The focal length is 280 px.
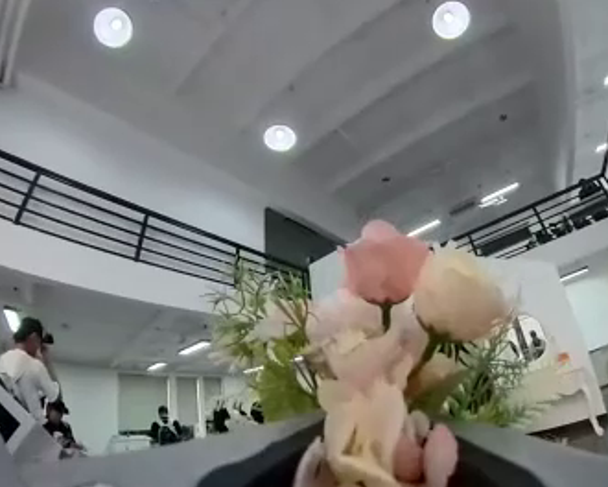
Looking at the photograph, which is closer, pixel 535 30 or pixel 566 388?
pixel 566 388

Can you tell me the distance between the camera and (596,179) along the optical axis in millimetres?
3544

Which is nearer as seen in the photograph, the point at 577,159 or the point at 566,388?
the point at 566,388

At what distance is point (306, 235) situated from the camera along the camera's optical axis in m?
7.114

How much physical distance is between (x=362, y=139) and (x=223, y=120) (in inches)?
121.29

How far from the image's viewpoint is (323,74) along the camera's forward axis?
16.527 feet

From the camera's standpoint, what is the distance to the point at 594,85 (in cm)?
374.3

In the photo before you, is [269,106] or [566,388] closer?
[566,388]

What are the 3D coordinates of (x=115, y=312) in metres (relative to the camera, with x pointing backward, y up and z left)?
(-3.822, -0.933, 2.802)

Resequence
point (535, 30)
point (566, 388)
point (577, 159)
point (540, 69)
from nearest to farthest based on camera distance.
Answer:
point (566, 388), point (535, 30), point (540, 69), point (577, 159)

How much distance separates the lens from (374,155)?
6724 mm

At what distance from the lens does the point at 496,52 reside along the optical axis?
4250 mm

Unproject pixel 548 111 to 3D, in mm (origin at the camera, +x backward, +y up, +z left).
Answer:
(-4613, 3271, -5375)

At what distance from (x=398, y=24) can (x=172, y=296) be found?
5.717m

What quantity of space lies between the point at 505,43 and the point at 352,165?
446.1 cm

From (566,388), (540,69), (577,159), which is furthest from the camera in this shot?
(577,159)

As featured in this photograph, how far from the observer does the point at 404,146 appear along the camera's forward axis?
6361 millimetres

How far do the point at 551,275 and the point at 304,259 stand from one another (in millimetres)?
5053

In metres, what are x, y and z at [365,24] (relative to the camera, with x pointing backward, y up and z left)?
(-4.188, 3.834, -0.874)

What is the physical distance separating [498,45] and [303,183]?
214.31 inches

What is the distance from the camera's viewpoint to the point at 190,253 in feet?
14.626

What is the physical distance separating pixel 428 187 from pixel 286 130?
472.8 cm

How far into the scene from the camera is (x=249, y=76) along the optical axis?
4965mm
